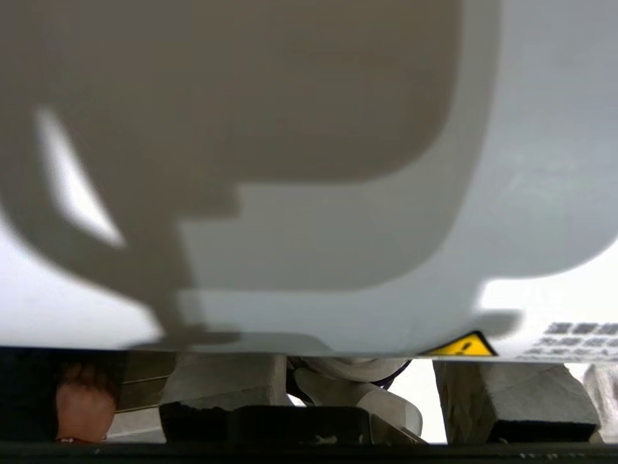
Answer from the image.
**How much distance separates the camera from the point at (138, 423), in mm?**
626 millimetres

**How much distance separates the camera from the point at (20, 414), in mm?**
512 millimetres

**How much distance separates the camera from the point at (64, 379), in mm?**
571 millimetres

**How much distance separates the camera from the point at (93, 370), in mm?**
604 millimetres

